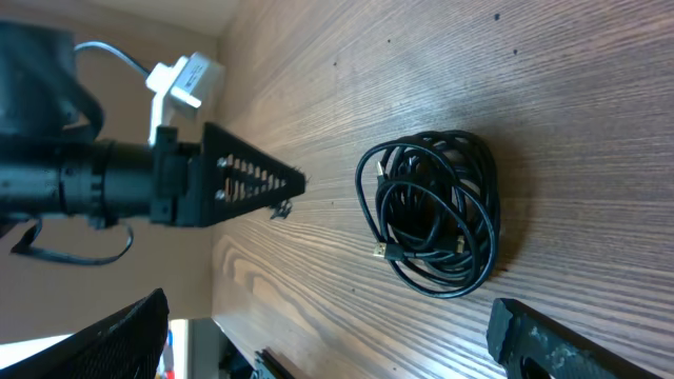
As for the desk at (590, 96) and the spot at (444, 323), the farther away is the spot at (444, 323).
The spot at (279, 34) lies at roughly 597 mm from the camera.
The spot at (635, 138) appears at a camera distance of 181 mm.
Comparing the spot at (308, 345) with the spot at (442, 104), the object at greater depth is the spot at (308, 345).
